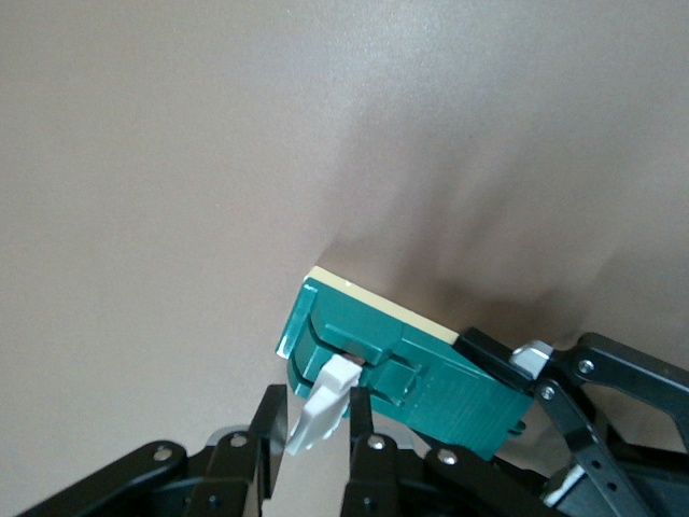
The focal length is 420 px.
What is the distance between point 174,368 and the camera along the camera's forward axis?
255 mm

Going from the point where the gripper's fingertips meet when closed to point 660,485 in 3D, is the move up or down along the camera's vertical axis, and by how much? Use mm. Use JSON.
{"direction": "down", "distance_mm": 24}

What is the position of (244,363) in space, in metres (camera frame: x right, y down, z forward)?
(-0.060, 0.060, 0.243)

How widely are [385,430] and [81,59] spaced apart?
0.831 feet

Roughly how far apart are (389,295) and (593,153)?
11.1cm

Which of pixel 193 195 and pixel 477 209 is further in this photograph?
pixel 193 195

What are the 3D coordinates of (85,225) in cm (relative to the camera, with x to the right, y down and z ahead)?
(-15.0, -2.0, 23.6)

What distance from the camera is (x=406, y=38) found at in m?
0.18

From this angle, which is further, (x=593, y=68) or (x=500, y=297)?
(x=500, y=297)

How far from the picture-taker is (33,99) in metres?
0.22

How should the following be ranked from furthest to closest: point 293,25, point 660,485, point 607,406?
point 607,406 → point 293,25 → point 660,485

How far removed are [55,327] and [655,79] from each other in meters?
0.34

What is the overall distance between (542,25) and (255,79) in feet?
0.41

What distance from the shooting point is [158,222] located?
226 millimetres

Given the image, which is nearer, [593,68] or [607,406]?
[593,68]

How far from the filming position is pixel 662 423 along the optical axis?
0.21 meters

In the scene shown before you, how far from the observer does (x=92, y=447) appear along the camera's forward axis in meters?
0.29

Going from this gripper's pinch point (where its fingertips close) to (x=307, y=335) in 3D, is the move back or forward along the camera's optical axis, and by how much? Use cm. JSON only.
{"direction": "forward", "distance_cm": 2.2}

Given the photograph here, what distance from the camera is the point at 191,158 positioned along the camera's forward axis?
0.21m

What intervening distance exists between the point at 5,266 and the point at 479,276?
282mm

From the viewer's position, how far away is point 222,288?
0.757 ft

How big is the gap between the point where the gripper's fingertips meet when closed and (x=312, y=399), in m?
0.006

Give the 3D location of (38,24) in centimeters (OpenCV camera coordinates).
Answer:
(-15.4, -11.7, 20.6)

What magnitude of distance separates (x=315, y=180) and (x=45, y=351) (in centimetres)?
21.9

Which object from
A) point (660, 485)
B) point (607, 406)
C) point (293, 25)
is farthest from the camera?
point (607, 406)

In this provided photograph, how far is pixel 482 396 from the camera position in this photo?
0.19 m

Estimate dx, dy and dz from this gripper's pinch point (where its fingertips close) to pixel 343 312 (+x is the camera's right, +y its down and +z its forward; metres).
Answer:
(0.009, -0.036, 0.023)
